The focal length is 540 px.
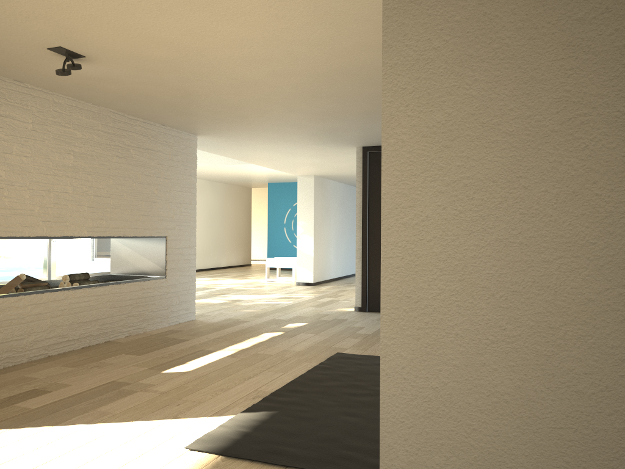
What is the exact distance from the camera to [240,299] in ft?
24.6

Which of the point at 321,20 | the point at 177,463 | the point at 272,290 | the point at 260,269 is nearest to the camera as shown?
the point at 177,463

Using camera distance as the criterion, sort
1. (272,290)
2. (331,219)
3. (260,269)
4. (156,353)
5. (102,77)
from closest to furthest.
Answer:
(102,77), (156,353), (272,290), (331,219), (260,269)

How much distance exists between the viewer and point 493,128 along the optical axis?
123 cm

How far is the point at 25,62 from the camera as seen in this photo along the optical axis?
332 centimetres

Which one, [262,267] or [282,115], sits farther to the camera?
[262,267]

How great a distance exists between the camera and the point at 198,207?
42.1 ft

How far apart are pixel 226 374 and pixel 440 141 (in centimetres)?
266

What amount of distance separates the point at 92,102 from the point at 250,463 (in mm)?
3267

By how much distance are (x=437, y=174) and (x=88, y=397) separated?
2.56m

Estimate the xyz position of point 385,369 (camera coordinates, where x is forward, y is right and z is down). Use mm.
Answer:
(1311, 177, 343)

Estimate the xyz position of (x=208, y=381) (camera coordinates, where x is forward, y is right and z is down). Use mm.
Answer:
(3349, -644, 952)

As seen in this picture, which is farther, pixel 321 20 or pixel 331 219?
pixel 331 219

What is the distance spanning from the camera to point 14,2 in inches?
96.2

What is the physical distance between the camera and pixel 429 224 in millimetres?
1278

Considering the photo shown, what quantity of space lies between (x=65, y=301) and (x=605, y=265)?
3.92m

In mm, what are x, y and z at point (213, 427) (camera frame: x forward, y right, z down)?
(2551, -468, 943)

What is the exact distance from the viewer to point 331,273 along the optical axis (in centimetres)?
1040

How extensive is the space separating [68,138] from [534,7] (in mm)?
3766

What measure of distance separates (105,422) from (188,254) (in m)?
3.11

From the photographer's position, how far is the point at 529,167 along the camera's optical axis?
120 cm

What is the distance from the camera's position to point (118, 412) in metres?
2.76

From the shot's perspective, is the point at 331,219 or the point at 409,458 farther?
the point at 331,219
